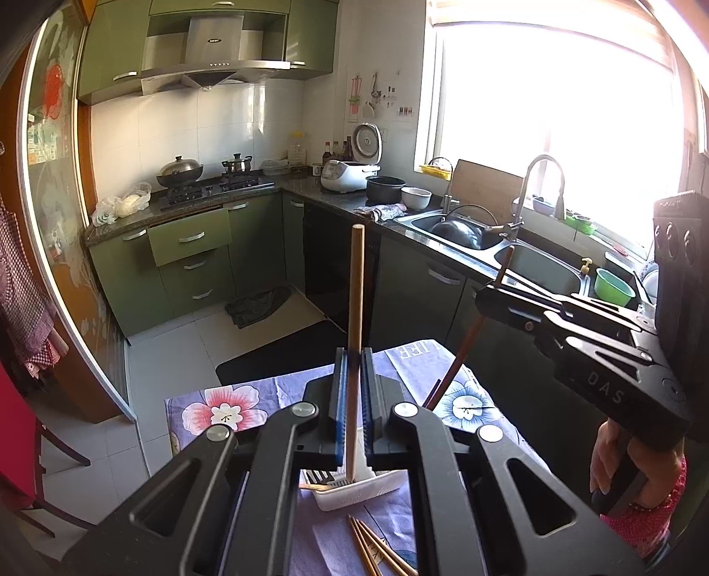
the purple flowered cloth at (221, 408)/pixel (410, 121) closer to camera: purple flowered cloth at (221, 408)
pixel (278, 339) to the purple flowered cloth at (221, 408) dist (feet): 3.9
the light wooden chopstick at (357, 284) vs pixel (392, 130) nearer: light wooden chopstick at (357, 284)
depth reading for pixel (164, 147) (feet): 4.6
